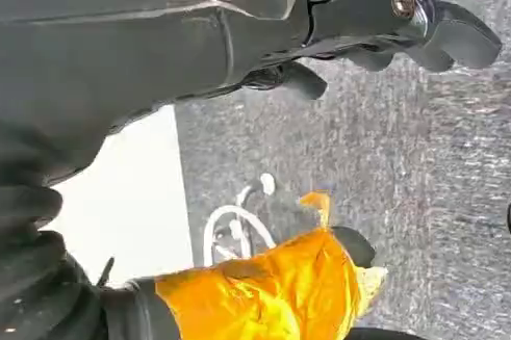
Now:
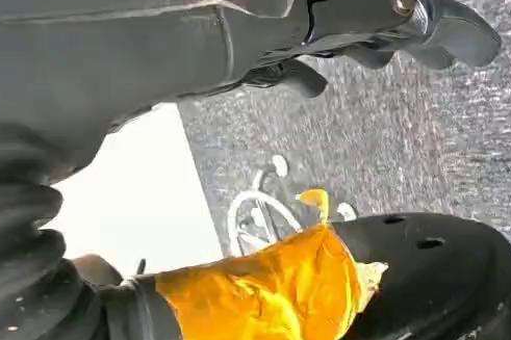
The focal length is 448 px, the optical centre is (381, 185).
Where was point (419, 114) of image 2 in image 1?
[414, 164]
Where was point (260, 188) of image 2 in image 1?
[244, 203]
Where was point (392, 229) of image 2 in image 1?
out of view
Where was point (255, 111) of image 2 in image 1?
[251, 126]
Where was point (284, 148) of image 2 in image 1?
[275, 167]
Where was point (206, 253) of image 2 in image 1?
[178, 262]
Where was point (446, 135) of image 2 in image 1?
[437, 190]
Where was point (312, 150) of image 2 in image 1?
[303, 175]
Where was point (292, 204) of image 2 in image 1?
[274, 222]
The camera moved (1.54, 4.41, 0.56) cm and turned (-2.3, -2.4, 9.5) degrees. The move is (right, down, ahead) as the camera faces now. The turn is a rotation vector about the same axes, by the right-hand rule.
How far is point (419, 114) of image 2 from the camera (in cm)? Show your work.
In image 1: (414, 164)
Lens distortion: small
Without the rotation = (414, 164) rotated by (2.3, 2.4, -9.5) degrees = (428, 139)
Disparity in y = 139 - 114 = 25 px
Pixels from centre = 139 - 185 = -46 px
Depth = (focal length * move down - pixels from centre * move ahead) / disparity = (448 * 4.41 - (-46) * 0.56) / 25 = (1975.68 - (-25.76)) / 25 = 2001.44 / 25 = 80.1 cm
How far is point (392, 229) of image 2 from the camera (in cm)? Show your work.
In image 1: out of view, so can't triangulate
Depth: about 16.9 cm
